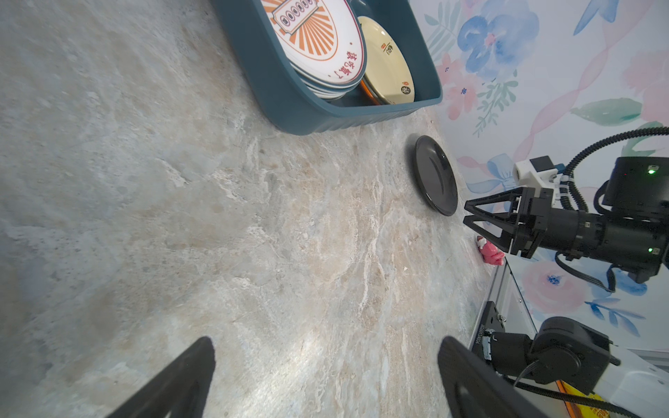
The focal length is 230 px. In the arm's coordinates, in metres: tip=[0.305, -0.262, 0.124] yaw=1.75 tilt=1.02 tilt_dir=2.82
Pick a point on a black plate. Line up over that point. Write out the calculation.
Black plate: at (435, 177)
Going straight down, the gripper lands at: (239, 329)
Offset right in the image ≈ 0.341 m
Offset up in the image ≈ 0.234 m
Image right, in the arm's axes = (cos(yaw), sin(yaw)) = (cos(1.75), sin(1.75)) = (-0.178, 0.984)
Image up, in the arm's axes = (-sin(yaw), cos(yaw)) = (-0.984, -0.178)
Move = offset right * image right + offset up * image up = 0.341 * (-0.178, 0.984) + 0.234 * (-0.984, -0.178) = (-0.291, 0.294) m
Target = tip + move = (0.305, -0.262) + (-0.291, 0.294) = (0.014, 0.032) m
Distance to move = sqrt((-0.291)^2 + 0.294^2) = 0.414 m
Lined up before the move (within 0.02 m)? 0.414 >= 0.02, so no
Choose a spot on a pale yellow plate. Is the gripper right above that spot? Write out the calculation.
Pale yellow plate: at (386, 74)
Going straight down, the gripper lands at: (239, 329)
Offset right in the image ≈ 0.197 m
Offset up in the image ≈ 0.369 m
Image right, in the arm's axes = (cos(yaw), sin(yaw)) = (cos(1.75), sin(1.75)) = (-0.178, 0.984)
Image up, in the arm's axes = (-sin(yaw), cos(yaw)) = (-0.984, -0.178)
Move = offset right * image right + offset up * image up = 0.197 * (-0.178, 0.984) + 0.369 * (-0.984, -0.178) = (-0.398, 0.128) m
Target = tip + move = (0.305, -0.262) + (-0.398, 0.128) = (-0.093, -0.134) m
Distance to move = sqrt((-0.398)^2 + 0.128^2) = 0.418 m
Lined up (within 0.02 m)? 0.418 >= 0.02, so no
